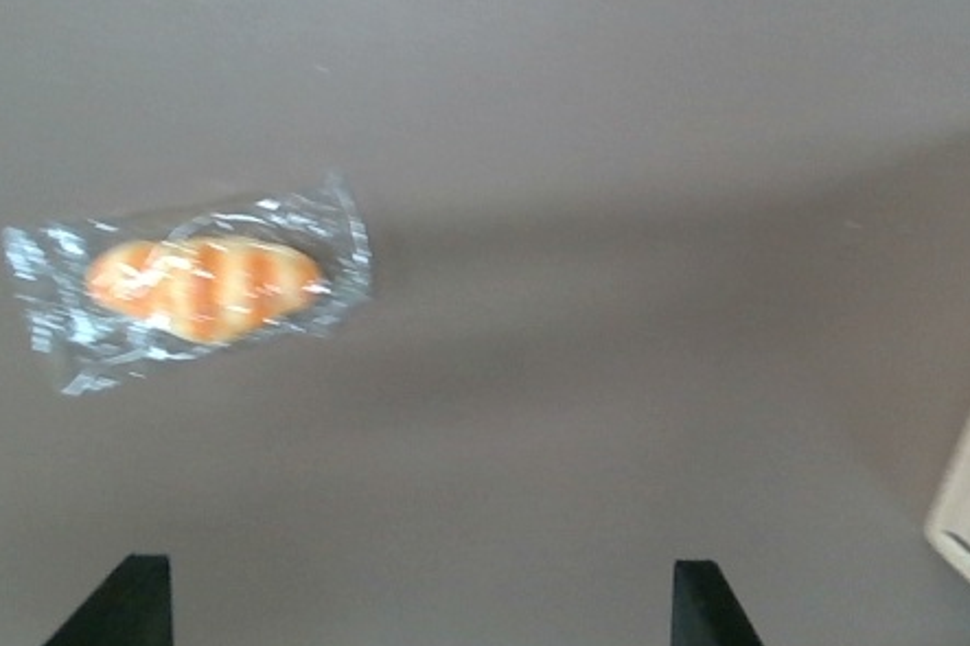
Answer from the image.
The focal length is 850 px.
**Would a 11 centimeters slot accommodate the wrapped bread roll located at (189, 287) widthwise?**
yes

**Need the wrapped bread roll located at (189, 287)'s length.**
about 133 millimeters

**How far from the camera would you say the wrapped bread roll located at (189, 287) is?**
about 480 millimeters

